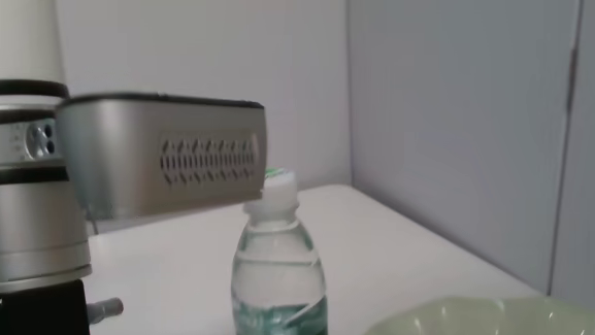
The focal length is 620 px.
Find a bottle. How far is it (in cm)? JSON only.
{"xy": [277, 278], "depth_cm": 37.2}
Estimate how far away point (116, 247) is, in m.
0.752
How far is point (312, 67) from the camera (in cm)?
83.4
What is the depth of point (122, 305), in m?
0.601
